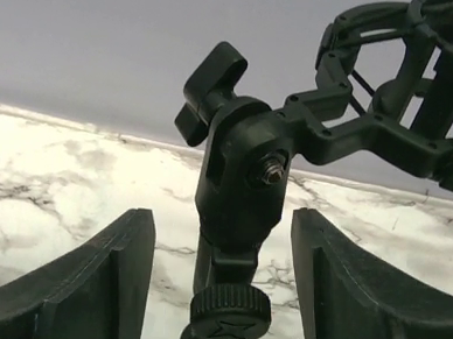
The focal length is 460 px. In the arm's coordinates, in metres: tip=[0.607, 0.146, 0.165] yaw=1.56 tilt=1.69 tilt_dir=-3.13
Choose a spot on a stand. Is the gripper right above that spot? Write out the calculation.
Stand: pixel (238, 170)
Going straight down, the gripper lands at: (222, 221)
Offset right in the picture ≈ -0.001 m
Offset up in the picture ≈ -0.020 m, after correcting for the viewing angle (in raw pixels, the point is above the landing spot)
Picture right, in the arm's axes = (cos(yaw), sin(yaw)) = (cos(1.56), sin(1.56)) = (0.011, 1.000)
Picture up, in the arm's axes = (-sin(yaw), cos(yaw)) = (-1.000, 0.011)
Move = offset right × picture right + offset up × picture up = -0.001 × (0.011, 1.000) + (-0.020) × (-1.000, 0.011) = (0.020, -0.001) m
New position = tip + move = (0.607, 0.146) + (0.020, -0.001) = (0.627, 0.145) m
Distance to move = √(0.020² + (-0.001)²) = 0.02002 m
Lined up (within 0.02 m)? 0.02002 ≥ 0.02, so no
